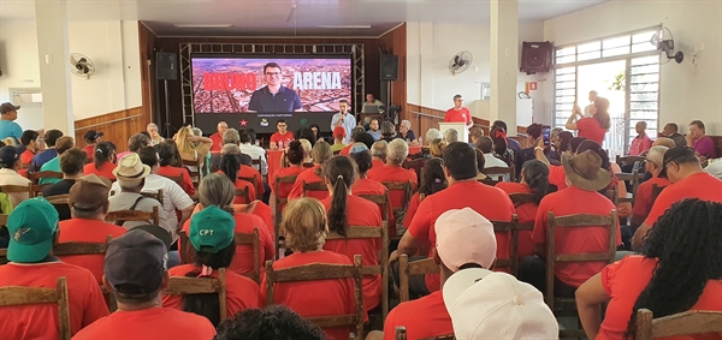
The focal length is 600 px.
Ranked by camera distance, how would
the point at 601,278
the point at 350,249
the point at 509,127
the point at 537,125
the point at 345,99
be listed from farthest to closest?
1. the point at 345,99
2. the point at 509,127
3. the point at 537,125
4. the point at 350,249
5. the point at 601,278

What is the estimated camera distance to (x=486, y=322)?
1.27 meters

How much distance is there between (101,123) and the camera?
43.4ft

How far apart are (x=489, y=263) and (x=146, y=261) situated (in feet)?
3.62

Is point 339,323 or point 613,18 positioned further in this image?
point 613,18

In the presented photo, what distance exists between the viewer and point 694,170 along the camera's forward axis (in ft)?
12.2

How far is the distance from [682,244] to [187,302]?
178 cm

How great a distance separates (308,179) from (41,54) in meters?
6.34

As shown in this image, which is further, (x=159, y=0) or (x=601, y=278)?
(x=159, y=0)

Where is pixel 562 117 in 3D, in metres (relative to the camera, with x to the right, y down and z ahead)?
(4.64, -1.22, 13.74)

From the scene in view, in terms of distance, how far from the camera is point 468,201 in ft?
11.1

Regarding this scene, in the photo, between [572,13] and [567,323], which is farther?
[572,13]

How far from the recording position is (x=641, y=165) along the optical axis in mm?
6188

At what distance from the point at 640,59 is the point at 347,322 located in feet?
33.0

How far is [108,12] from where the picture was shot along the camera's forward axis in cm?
1191

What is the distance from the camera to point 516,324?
1247 mm

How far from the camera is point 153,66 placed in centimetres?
1463

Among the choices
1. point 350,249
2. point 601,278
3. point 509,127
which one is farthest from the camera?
point 509,127

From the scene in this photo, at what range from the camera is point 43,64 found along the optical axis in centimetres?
912

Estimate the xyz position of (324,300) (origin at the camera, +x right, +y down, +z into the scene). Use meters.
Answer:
(-0.15, 0.54, 2.46)

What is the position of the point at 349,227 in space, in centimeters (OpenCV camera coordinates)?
(-6, 30, 314)

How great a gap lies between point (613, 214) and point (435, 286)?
1.04m

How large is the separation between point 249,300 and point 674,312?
5.06 feet
